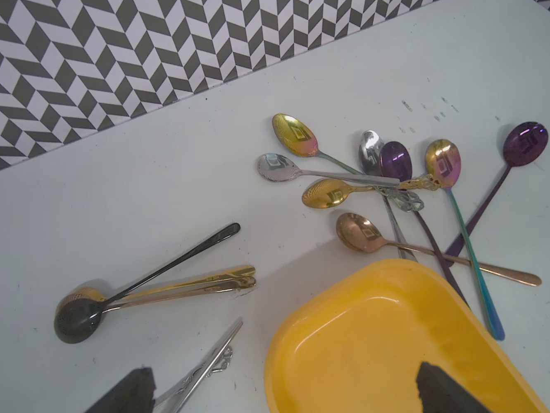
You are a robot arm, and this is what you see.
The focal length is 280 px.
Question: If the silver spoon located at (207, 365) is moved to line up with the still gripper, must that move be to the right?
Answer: yes

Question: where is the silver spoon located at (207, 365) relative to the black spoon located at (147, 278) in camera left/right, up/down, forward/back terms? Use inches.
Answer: 2.9 inches right; 2.8 inches down; 1.5 inches back

